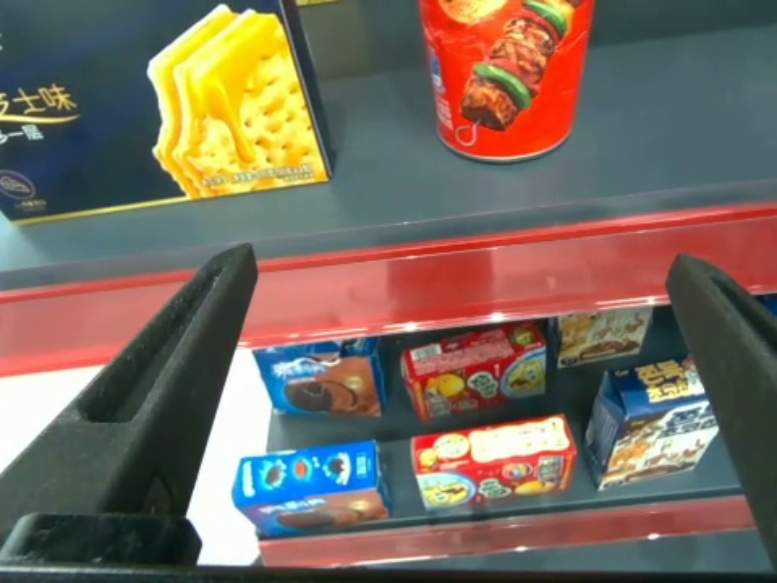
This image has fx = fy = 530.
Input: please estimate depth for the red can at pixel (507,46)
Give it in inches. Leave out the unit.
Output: 8.1
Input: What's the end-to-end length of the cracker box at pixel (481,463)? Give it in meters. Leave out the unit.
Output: 0.142
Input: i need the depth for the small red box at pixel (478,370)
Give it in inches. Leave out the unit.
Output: 20.9
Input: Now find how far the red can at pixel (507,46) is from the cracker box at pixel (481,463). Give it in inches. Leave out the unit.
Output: 14.2
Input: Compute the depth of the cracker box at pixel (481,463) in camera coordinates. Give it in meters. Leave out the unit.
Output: 0.470
